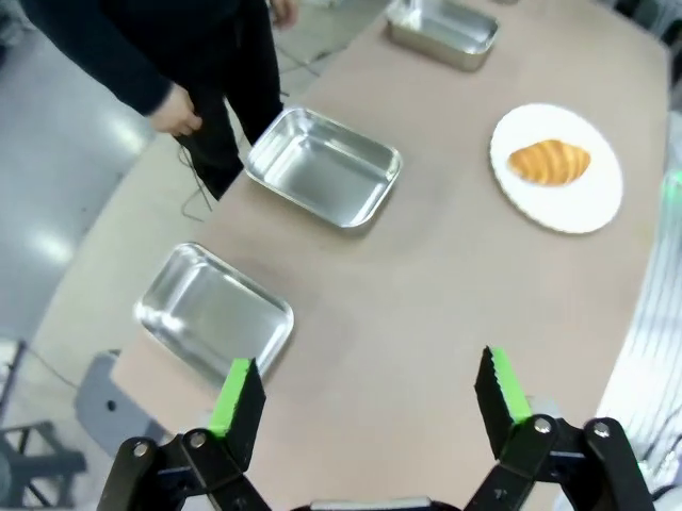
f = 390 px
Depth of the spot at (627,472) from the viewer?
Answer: 0.065 m
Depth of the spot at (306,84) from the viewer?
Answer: 1.704 m
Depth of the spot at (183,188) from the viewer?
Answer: 1.592 m
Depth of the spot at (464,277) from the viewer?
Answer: 0.474 m
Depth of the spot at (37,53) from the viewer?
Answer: 2.157 m
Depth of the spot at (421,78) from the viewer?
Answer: 0.578 m
